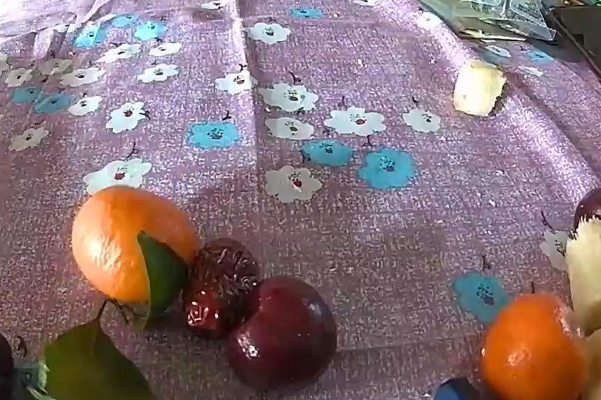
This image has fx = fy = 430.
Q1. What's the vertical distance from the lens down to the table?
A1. about 4.4 inches

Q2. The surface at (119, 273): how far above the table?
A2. about 0.9 inches

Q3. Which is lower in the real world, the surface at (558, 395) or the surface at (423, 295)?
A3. the surface at (423, 295)

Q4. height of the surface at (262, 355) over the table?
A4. about 0.7 inches

